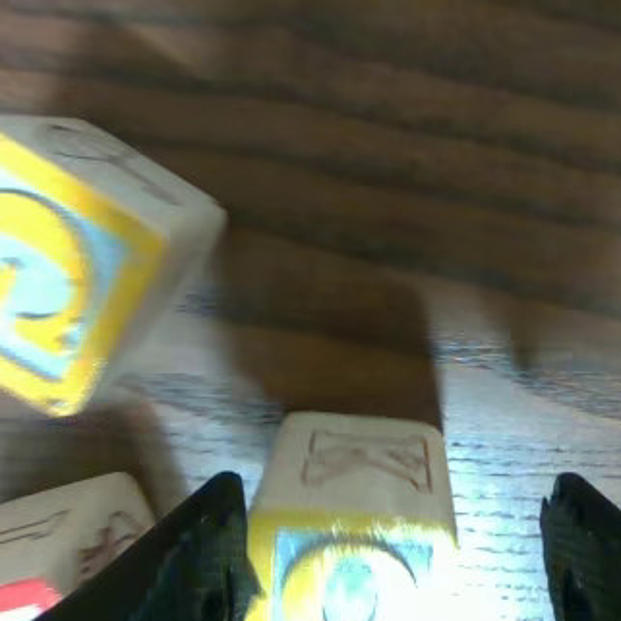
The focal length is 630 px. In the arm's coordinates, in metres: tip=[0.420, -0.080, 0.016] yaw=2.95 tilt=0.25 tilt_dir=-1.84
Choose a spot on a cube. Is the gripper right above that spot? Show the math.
Cube: at (351, 515)
Where the gripper would land: (385, 509)
Error right in the picture ≈ -0.005 m
Error up in the picture ≈ 0.004 m
Picture right, in the arm's axes = (cos(yaw), sin(yaw)) = (cos(2.95), sin(2.95)) = (-0.982, 0.190)
Picture up, in the arm's axes = (-sin(yaw), cos(yaw)) = (-0.190, -0.982)
Move = error right · picture right + error up · picture up = -0.005 · (-0.982, 0.190) + 0.004 · (-0.190, -0.982) = (0.004, -0.005) m
Target = tip + move = (0.420, -0.080) + (0.004, -0.005) = (0.424, -0.085) m
Distance to move = √(0.004² + (-0.005)²) = 0.006 m
Lined up (within 0.02 m)? 0.006 < 0.02, so yes
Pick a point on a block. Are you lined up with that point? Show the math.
Block: at (49, 246)
Where the gripper would land: (385, 509)
Error right in the picture ≈ -0.042 m
Error up in the picture ≈ 0.042 m
Picture right, in the arm's axes = (cos(yaw), sin(yaw)) = (cos(2.95), sin(2.95)) = (-0.982, 0.190)
Picture up, in the arm's axes = (-sin(yaw), cos(yaw)) = (-0.190, -0.982)
Move = error right · picture right + error up · picture up = -0.042 · (-0.982, 0.190) + 0.042 · (-0.190, -0.982) = (0.033, -0.049) m
Target = tip + move = (0.420, -0.080) + (0.033, -0.049) = (0.453, -0.129) m
Distance to move = √(0.033² + (-0.049)²) = 0.059 m
Lined up (within 0.02 m)? 0.059 ≥ 0.02, so no
